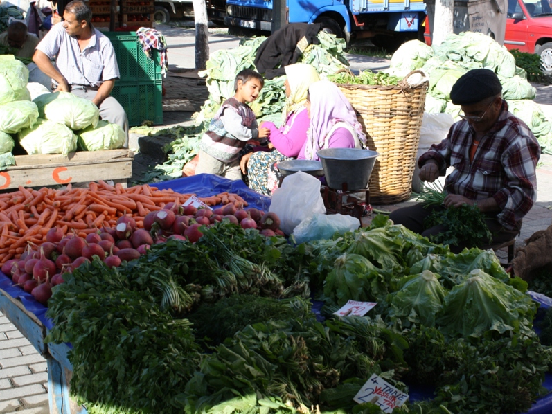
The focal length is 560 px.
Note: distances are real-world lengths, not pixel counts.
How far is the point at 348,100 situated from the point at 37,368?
3634 mm

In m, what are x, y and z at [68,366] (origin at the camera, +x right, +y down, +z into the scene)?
(-0.86, 0.66, 2.33)

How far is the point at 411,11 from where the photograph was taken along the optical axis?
1455 cm

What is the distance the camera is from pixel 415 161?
20.2 feet

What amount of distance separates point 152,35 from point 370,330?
7518mm

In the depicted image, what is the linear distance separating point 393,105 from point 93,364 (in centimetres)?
410

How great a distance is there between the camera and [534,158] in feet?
11.6

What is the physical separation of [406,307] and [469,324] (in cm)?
25

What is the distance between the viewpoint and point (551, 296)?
3.37 meters

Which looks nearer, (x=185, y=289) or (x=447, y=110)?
(x=185, y=289)

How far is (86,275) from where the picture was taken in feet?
8.06

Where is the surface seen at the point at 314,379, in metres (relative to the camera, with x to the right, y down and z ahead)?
(0.12, 0.57, 1.83)

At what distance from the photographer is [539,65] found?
12.4m

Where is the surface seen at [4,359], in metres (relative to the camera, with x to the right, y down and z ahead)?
(-1.75, 0.98, 3.61)

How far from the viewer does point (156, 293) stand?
2373 mm

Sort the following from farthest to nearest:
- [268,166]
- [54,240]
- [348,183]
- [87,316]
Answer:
[268,166]
[348,183]
[54,240]
[87,316]

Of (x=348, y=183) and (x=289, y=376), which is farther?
(x=348, y=183)

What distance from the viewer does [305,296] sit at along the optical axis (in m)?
2.57

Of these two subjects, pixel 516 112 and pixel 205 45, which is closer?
pixel 516 112

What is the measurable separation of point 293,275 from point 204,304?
55 cm

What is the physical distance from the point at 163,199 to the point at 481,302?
2.49 metres

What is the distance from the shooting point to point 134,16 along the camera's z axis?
1014cm

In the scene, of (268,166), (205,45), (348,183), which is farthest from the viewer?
(205,45)
